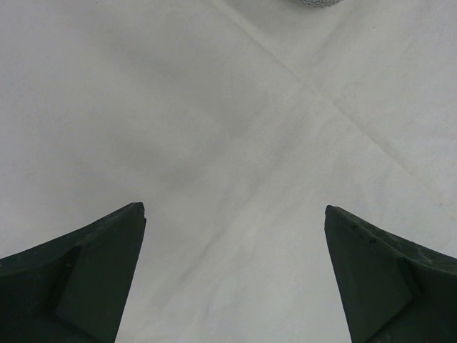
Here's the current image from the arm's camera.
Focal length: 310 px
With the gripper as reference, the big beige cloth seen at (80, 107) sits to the left.
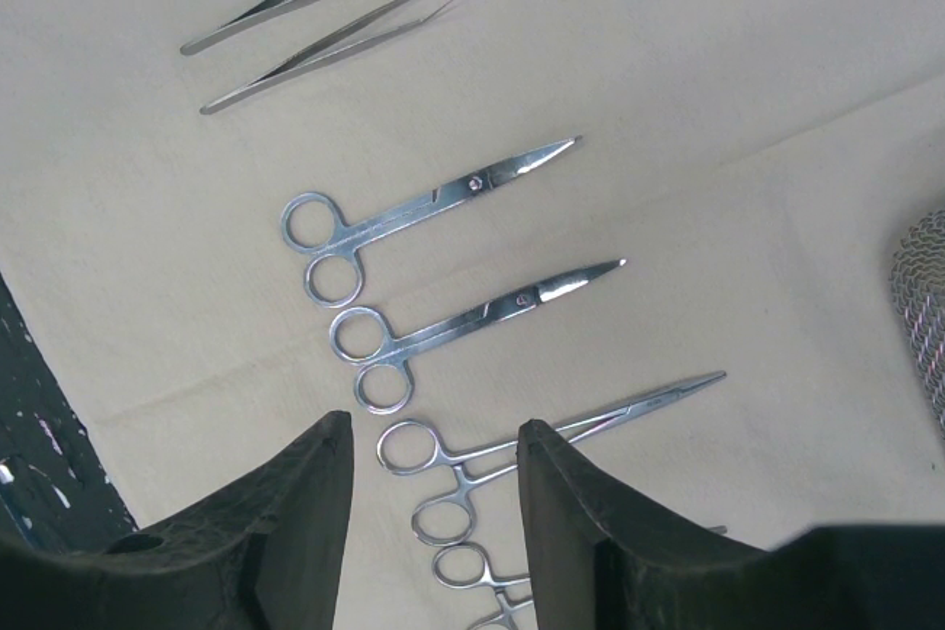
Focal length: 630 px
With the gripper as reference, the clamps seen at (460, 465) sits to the right.
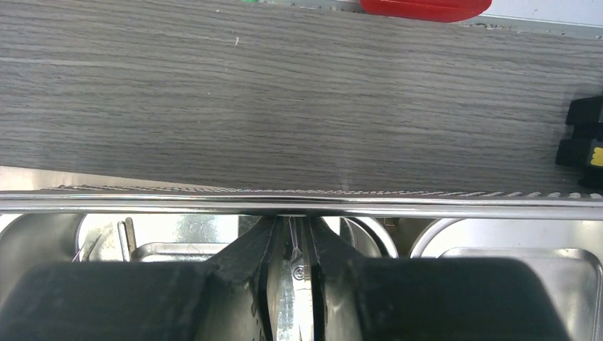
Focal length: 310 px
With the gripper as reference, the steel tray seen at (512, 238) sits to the right.
